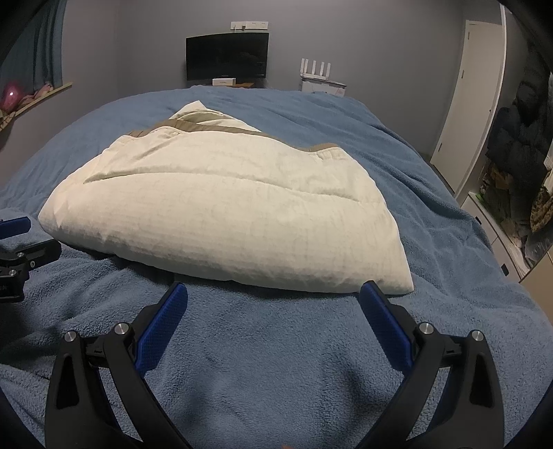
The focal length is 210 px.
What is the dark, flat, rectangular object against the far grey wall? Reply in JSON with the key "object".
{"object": "monitor"}
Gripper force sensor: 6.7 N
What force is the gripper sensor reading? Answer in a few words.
6.7 N
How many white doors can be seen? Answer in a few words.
Just one door.
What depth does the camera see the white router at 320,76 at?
1.50 m
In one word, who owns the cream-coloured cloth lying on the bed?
Unknown
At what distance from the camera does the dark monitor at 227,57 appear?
1.33 m
